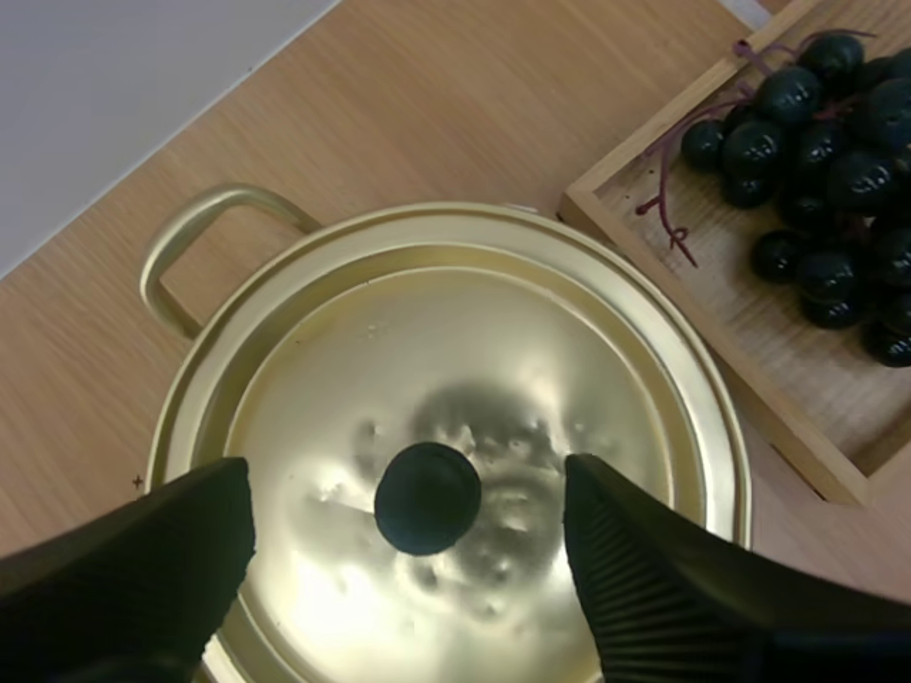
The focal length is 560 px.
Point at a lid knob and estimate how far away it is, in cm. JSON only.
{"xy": [427, 497], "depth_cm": 13.1}
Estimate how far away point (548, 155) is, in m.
0.25
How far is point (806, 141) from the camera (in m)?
0.19
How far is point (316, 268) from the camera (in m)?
0.17
